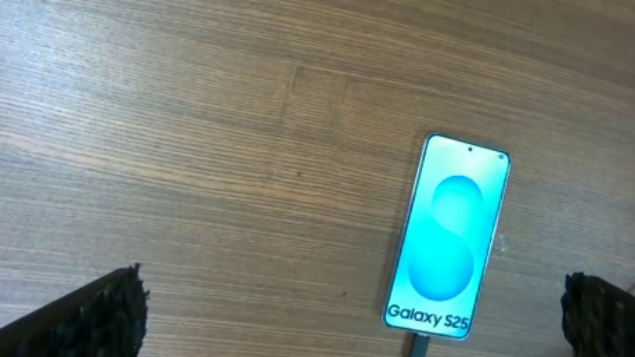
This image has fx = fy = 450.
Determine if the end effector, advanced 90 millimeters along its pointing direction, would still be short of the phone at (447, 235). yep
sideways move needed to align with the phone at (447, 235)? I'd say 2.5 inches to the right.
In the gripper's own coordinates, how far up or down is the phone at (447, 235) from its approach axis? Shift 5.5 inches down.
